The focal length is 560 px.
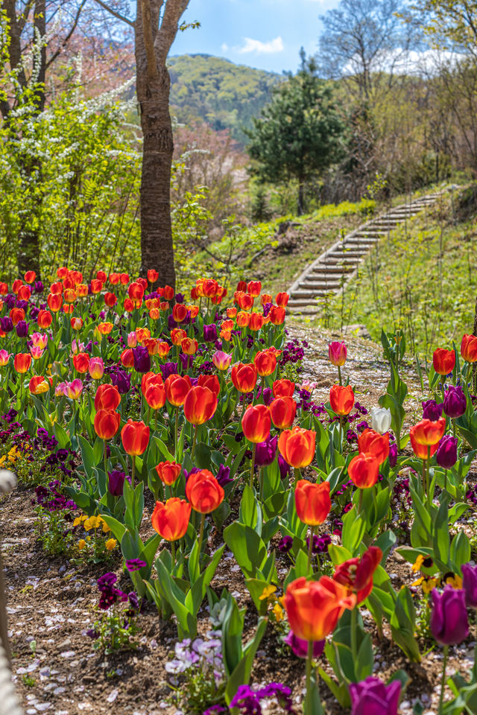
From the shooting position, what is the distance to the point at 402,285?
9180 mm

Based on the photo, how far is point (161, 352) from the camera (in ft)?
9.69

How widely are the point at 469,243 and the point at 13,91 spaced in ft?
28.0

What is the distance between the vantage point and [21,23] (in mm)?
8781

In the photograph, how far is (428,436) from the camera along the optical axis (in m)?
1.73

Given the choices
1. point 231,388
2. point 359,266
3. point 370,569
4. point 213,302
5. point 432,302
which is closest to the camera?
point 370,569

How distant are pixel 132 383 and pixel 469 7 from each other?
948cm

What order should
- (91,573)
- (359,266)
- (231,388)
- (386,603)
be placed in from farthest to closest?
(359,266), (231,388), (91,573), (386,603)

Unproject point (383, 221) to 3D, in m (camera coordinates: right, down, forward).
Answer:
(3.45, -3.24, 13.34)

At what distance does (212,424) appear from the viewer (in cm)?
283

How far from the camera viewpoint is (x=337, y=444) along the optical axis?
92.1 inches

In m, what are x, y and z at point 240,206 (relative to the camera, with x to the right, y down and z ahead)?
(0.06, -4.57, 16.94)

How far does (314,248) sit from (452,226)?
9.83 ft

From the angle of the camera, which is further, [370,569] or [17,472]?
[17,472]

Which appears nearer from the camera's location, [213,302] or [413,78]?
[213,302]

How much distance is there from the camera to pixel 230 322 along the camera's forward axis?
3457mm

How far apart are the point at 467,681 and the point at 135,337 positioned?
7.77ft

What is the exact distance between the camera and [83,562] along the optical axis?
2090 millimetres

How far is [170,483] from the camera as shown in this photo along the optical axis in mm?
1767

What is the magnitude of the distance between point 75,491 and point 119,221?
5383 millimetres

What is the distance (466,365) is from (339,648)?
2301 mm

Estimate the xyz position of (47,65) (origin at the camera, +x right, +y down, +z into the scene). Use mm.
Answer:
(-3018, -4606, 8836)

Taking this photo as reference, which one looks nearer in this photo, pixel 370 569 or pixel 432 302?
pixel 370 569
